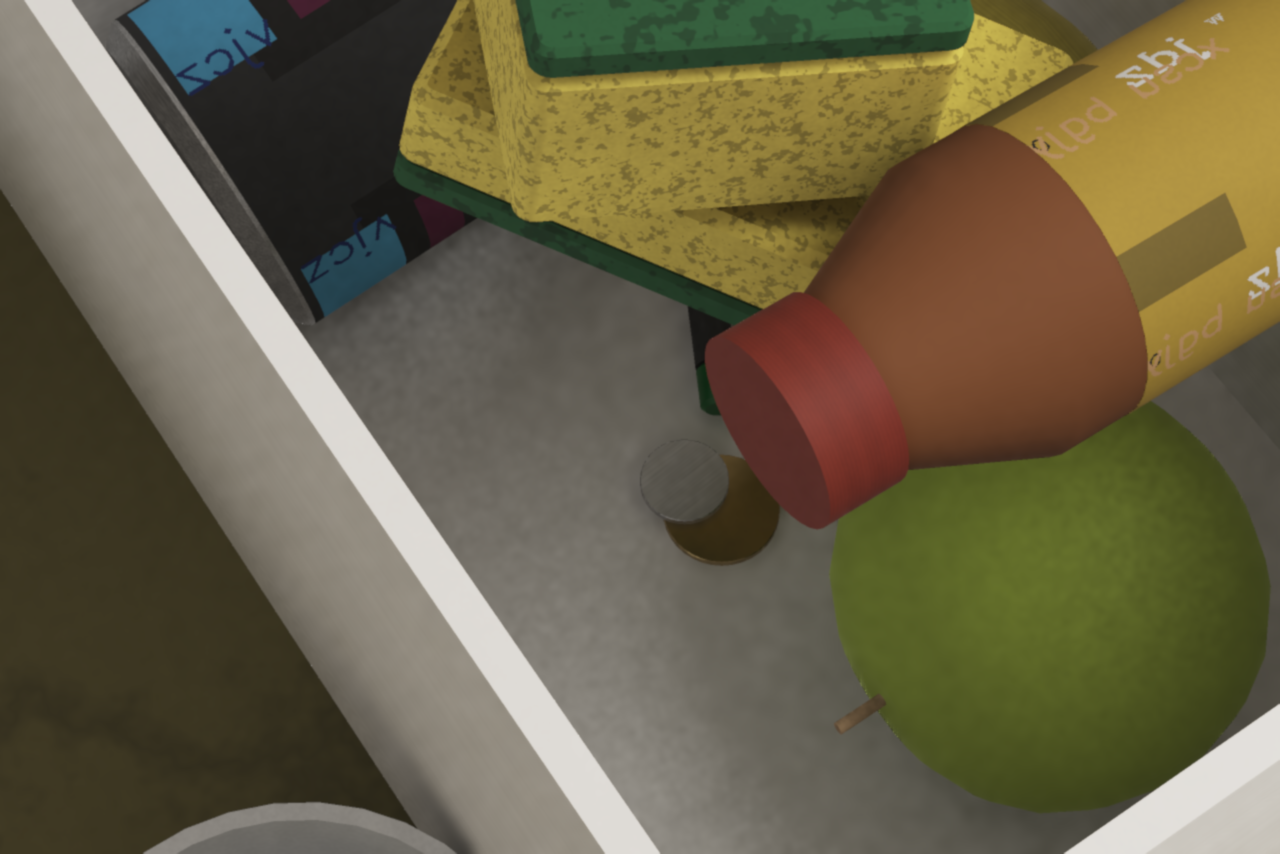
(1) Determine whether the coin at (684,481) is located at a distance greater than 30 cm from the camera. Yes or no?
Solution: yes
(2) From this vantage point, how far off is the bottle at (1028,271)? Answer in cm.
Solution: 32.7
(3) Which is nearest the camera out of the spot at (1150,306) and the spot at (892,566)?
Solution: spot at (1150,306)
(4) Tell me how far into the scene the spot at (221,828) sits, measured from the camera. Answer in cm.
Solution: 41.5
(5) the depth at the spot at (754,515)? Answer in cm.
Solution: 52.3
(6) How far back from the lens is the spot at (516,31)? Answer in cm.
Solution: 34.2
(7) Check: the spot at (126,444) nearer than 90 cm to camera? Yes or no?
Solution: yes
